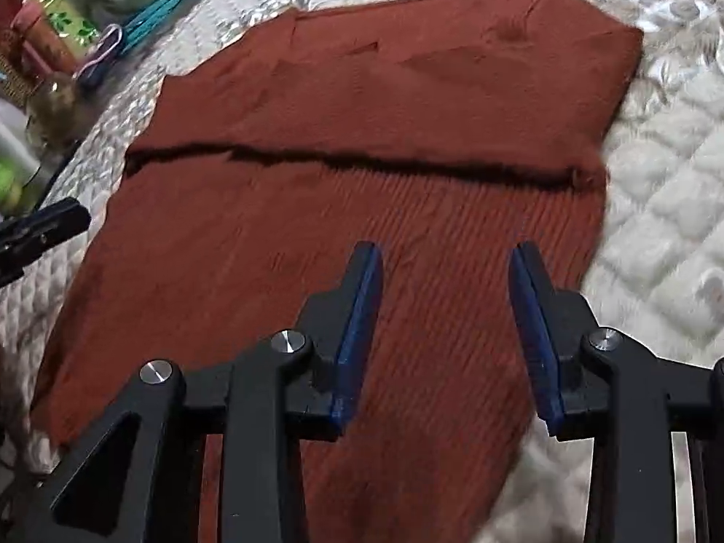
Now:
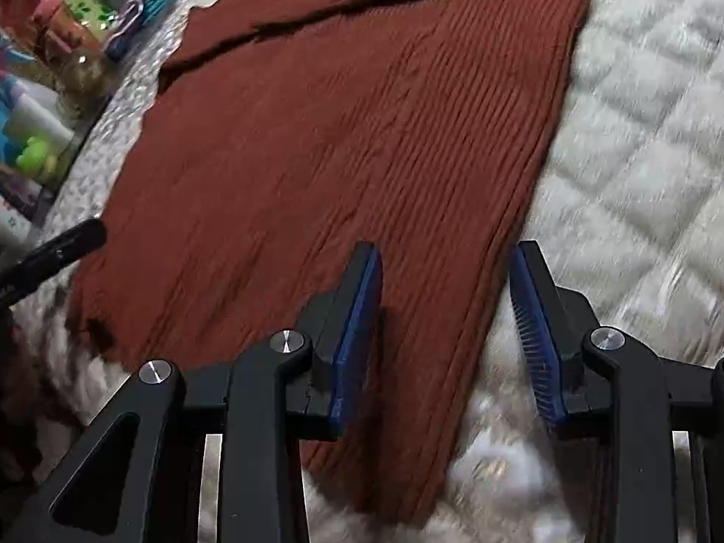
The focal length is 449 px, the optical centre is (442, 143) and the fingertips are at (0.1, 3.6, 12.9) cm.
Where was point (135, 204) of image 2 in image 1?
[101, 317]
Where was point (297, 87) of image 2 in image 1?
[271, 250]
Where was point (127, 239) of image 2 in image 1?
[91, 358]
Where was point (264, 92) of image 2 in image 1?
[235, 239]
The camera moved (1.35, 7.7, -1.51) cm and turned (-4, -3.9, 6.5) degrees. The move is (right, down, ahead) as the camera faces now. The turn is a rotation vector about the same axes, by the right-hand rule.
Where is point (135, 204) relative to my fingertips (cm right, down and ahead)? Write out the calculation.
In image 1: (101, 317)
Lens distortion: too large to triangulate
Depth by eye ≈ 24.6 cm
Right of the camera ≈ -20.4 cm
Down from the camera ≈ 4.0 cm
From the fingertips = (right, down, depth) - fingertips = (-20.4, 4.0, 24.6) - (0.1, 3.6, 12.9) = (-20.5, 0.4, 11.7) cm
If I closed now, would that point be between the fingertips? no
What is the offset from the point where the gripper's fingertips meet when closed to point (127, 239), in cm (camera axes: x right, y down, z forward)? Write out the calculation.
In image 1: (91, 358)
Lens distortion: too large to triangulate
Depth by eye ≈ 22.6 cm
Right of the camera ≈ -19.7 cm
Down from the camera ≈ 6.0 cm
From the fingertips = (right, down, depth) - fingertips = (-19.7, 6.0, 22.6) - (0.1, 3.6, 12.9) = (-19.8, 2.4, 9.7) cm
If I closed now, would that point be between the fingertips? no
